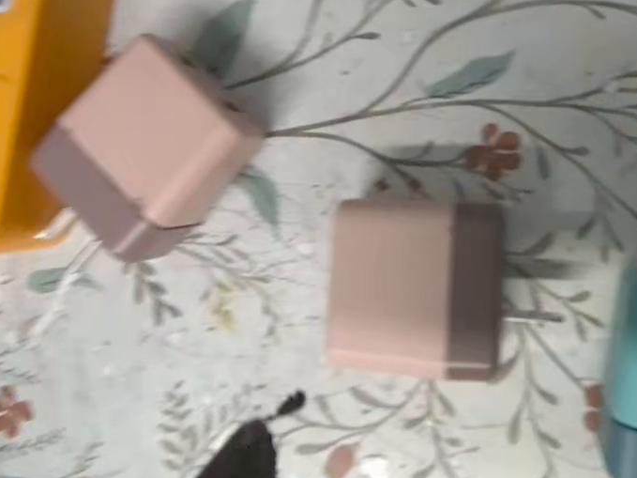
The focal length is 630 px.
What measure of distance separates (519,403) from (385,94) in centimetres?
9.3

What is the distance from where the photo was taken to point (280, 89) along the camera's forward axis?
200 mm

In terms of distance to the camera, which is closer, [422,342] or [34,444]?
[422,342]

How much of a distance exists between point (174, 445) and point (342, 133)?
9.8cm

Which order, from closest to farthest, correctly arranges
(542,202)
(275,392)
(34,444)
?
(542,202), (275,392), (34,444)

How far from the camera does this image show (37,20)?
0.619 ft

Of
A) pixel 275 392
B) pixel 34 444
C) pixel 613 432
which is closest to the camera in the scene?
pixel 613 432

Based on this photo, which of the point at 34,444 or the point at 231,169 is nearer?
the point at 231,169

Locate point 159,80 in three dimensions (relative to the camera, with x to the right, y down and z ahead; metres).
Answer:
(-0.042, -0.041, 0.182)

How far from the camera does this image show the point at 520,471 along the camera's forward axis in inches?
7.37

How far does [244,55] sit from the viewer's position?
0.663ft

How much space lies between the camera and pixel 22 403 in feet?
0.757

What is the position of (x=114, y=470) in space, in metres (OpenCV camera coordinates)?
(-0.056, 0.061, 0.223)

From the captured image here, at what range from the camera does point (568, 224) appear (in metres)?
0.177

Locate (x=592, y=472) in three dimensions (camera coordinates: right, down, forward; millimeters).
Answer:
(78, 61, 181)

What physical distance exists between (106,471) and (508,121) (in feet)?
0.504

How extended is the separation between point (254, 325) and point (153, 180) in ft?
0.169

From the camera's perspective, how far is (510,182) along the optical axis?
0.181 metres

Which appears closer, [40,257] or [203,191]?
[203,191]

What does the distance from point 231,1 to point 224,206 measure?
0.195 ft

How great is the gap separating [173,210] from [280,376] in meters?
0.057

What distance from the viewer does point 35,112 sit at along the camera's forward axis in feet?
0.642

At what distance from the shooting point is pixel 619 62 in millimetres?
168
